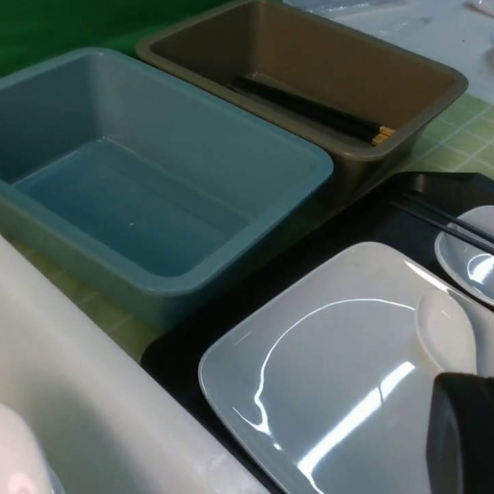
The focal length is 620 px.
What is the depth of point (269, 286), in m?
0.528
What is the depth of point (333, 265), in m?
0.537
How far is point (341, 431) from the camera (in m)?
0.438
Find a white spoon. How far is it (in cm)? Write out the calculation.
Position in the image: (446, 335)
Edge pixels: (418, 336), (473, 330)
Apparent size = √((473 - 418)² + (336 - 330)²) = 55 px
Physical size ≈ 4.3 cm
Depth = focal length × physical size / apparent size = 620 × 4.3 / 55 = 48.5 cm
